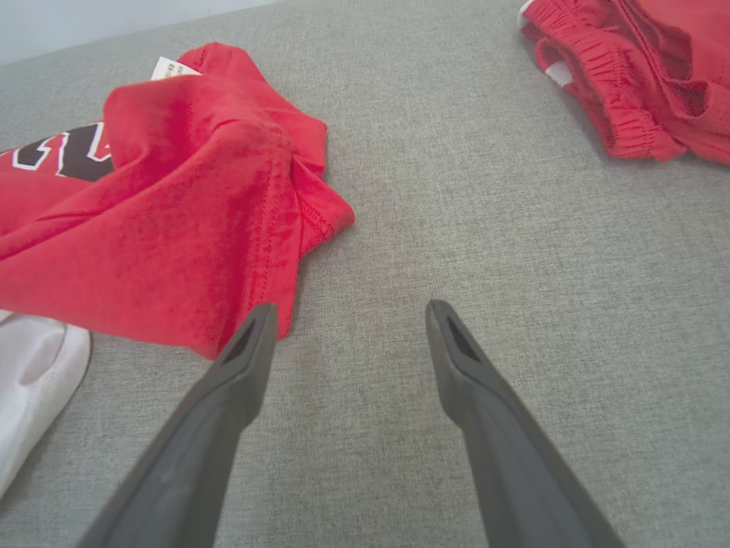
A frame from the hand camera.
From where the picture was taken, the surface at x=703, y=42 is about 15.8 centimeters away.
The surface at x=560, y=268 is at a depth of 16.4 centimeters.
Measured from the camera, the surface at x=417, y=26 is 27.2 centimeters away.
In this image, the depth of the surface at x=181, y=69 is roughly 20.1 centimeters.
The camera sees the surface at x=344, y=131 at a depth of 21.6 centimeters.
